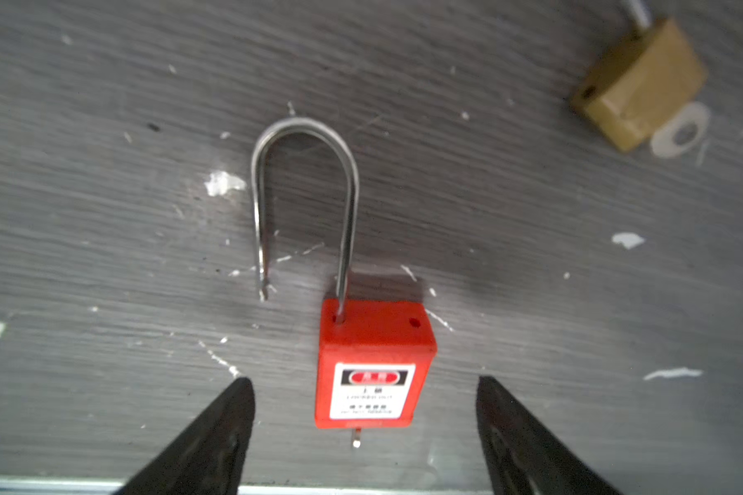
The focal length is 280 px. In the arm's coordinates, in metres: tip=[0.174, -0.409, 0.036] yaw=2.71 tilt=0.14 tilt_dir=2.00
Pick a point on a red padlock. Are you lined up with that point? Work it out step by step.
Red padlock: pixel (373, 364)
Spot straight below the gripper: (358, 388)
Gap right in the picture ≈ 0.006 m
Gap up in the picture ≈ 0.011 m
Picture right, in the arm's axes = (cos(yaw), sin(yaw)) = (cos(2.71), sin(2.71)) = (-0.908, 0.418)
Picture up, in the arm's axes = (-sin(yaw), cos(yaw)) = (-0.418, -0.908)
Move = gap right × picture right + gap up × picture up = 0.006 × (-0.908, 0.418) + 0.011 × (-0.418, -0.908) = (-0.010, -0.007) m
Goal = tip + move = (0.174, -0.409) + (-0.010, -0.007) = (0.164, -0.416) m
Distance to move = √((-0.010)² + (-0.007)²) = 0.012 m
Lined up (within 0.02 m)? 0.012 < 0.02, so yes
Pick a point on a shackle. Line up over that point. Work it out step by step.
Shackle: pixel (304, 126)
Spot straight below the gripper: (358, 388)
Gap right in the picture ≈ -0.011 m
Gap up in the picture ≈ 0.077 m
Picture right, in the arm's axes = (cos(yaw), sin(yaw)) = (cos(2.71), sin(2.71)) = (-0.908, 0.418)
Picture up, in the arm's axes = (-sin(yaw), cos(yaw)) = (-0.418, -0.908)
Move = gap right × picture right + gap up × picture up = -0.011 × (-0.908, 0.418) + 0.077 × (-0.418, -0.908) = (-0.022, -0.075) m
Goal = tip + move = (0.174, -0.409) + (-0.022, -0.075) = (0.152, -0.484) m
Distance to move = √((-0.022)² + (-0.075)²) = 0.078 m
Lined up to begin with (within 0.02 m)? 0.078 ≥ 0.02, so no
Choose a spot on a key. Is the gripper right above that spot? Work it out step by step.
Key: pixel (356, 439)
Spot straight below the gripper: (358, 388)
Gap right in the picture ≈ 0.000 m
Gap up in the picture ≈ -0.072 m
Picture right, in the arm's axes = (cos(yaw), sin(yaw)) = (cos(2.71), sin(2.71)) = (-0.908, 0.418)
Picture up, in the arm's axes = (-sin(yaw), cos(yaw)) = (-0.418, -0.908)
Move = gap right × picture right + gap up × picture up = 0.000 × (-0.908, 0.418) + (-0.072) × (-0.418, -0.908) = (0.030, 0.065) m
Goal = tip + move = (0.174, -0.409) + (0.030, 0.065) = (0.204, -0.344) m
Distance to move = √(0.030² + 0.065²) = 0.072 m
Lined up (within 0.02 m)? 0.072 ≥ 0.02, so no
